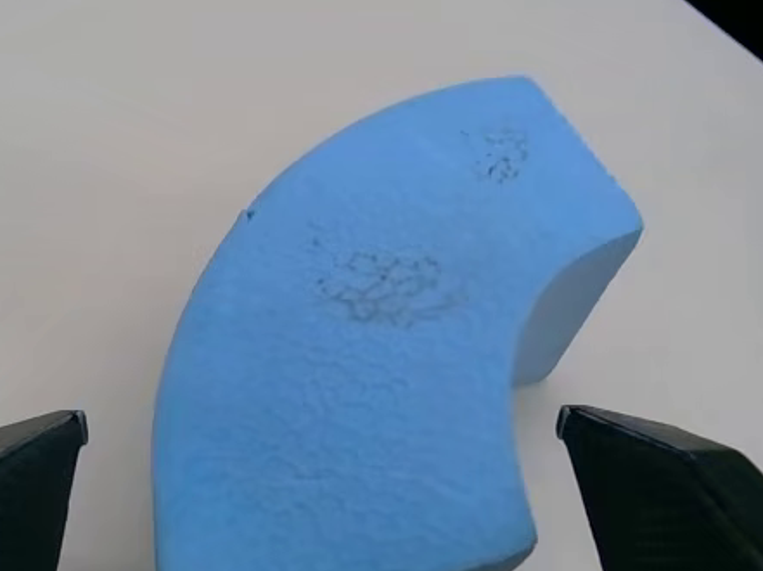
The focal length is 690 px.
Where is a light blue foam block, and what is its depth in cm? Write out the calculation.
Position in the image: (419, 269)
Edges: (174, 336), (515, 453)
Size in pixels = sqrt((515 - 174)**2 + (453 - 336)**2) = 361 px
Physical size ~ 4.7 cm
Depth = focal length * physical size / size in pixels = 690 * 4.7 / 361 = 9.0 cm
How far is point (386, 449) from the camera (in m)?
0.084
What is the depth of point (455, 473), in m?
0.084
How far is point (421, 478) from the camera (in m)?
0.083
